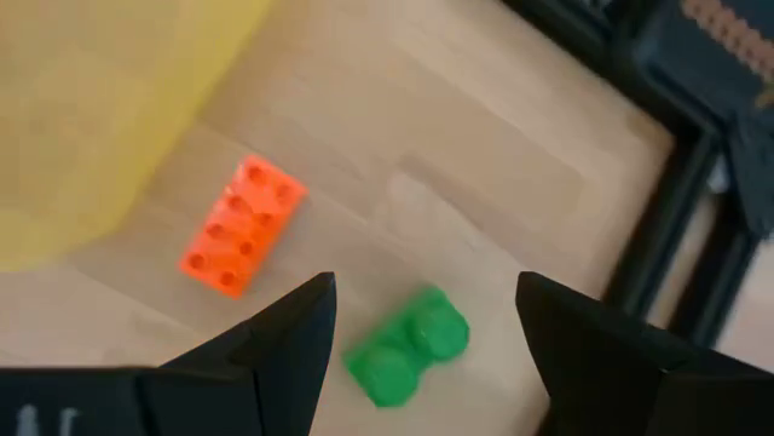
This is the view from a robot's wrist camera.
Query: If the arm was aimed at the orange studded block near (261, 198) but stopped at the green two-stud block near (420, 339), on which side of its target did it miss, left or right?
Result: right
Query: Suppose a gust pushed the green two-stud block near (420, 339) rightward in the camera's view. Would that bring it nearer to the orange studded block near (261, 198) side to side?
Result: no
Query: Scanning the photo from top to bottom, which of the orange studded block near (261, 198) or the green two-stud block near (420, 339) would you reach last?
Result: the green two-stud block
